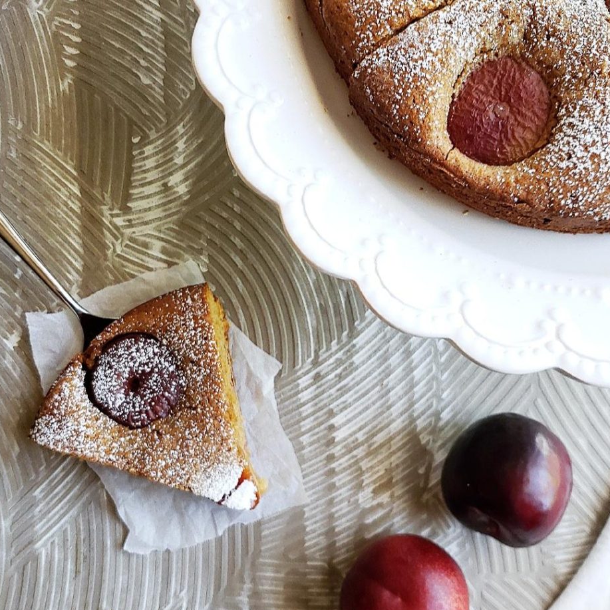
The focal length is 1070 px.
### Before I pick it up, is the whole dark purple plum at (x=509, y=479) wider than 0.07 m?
no

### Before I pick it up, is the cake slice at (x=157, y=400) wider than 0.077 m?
yes

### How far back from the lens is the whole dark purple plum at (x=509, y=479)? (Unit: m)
0.468 m

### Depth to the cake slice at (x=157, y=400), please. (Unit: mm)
470 mm

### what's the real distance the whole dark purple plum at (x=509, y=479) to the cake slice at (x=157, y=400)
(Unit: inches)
6.2 in

